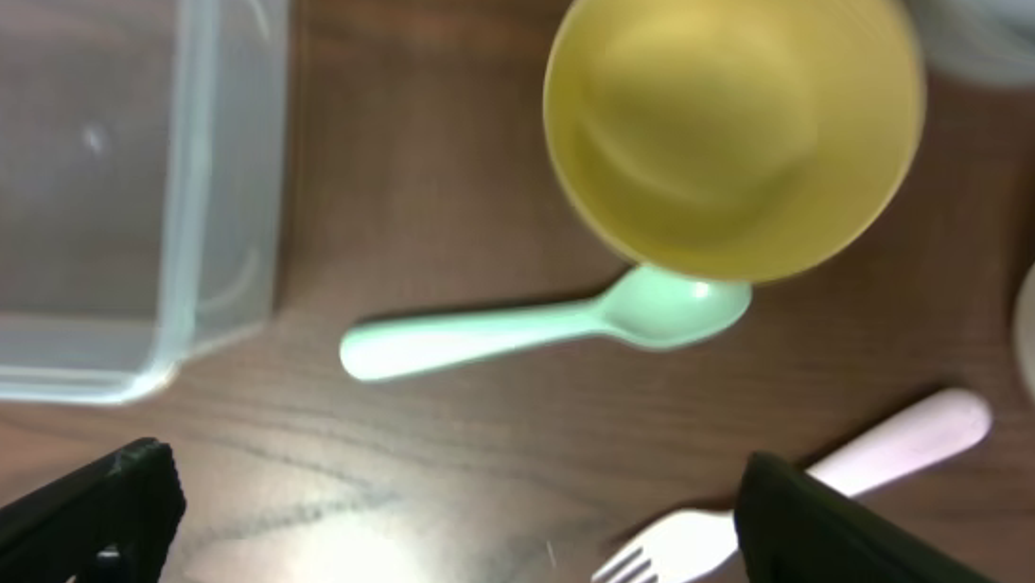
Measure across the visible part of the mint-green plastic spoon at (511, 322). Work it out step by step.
Physical size ≈ 16.0 cm
Opposite edges: (343, 340), (749, 297)
Size in pixels = √((749 - 343)² + (340 - 297)²) = 408 px
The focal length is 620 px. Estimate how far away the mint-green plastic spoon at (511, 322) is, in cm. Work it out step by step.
Distance = focal length × physical size / size in pixels = 620 × 16.0 / 408 = 24.3 cm
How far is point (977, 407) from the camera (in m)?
0.227
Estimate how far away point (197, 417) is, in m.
0.262
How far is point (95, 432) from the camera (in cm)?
26.6
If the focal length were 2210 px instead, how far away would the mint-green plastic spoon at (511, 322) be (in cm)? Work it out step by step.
Distance = focal length × physical size / size in pixels = 2210 × 16.0 / 408 = 86.7 cm
